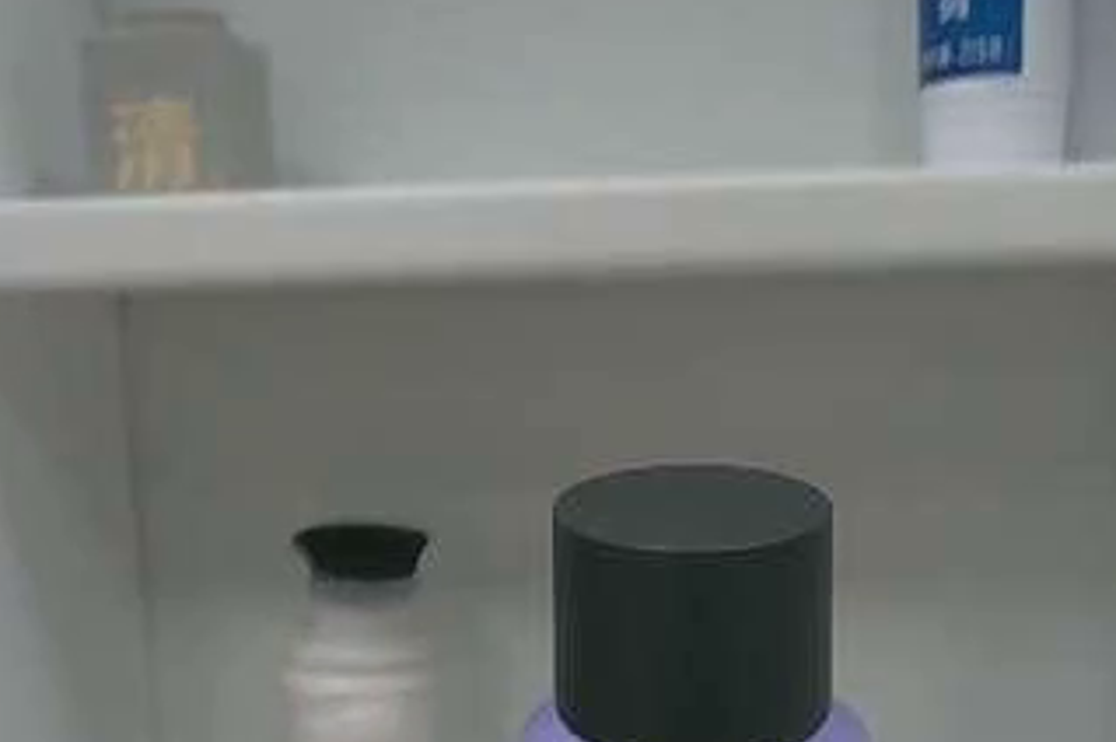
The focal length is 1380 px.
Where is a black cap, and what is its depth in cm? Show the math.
Location: (341, 547)
Endpoints: (298, 548), (420, 555)
Size in the image = √((420 - 298)² + (555 - 548)²) = 122 px
Physical size ≈ 2.8 cm
Depth = focal length · physical size / size in the image = 1380 · 2.8 / 122 = 31.7 cm
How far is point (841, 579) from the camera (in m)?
0.366
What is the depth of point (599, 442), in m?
0.365
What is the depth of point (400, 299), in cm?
36.1
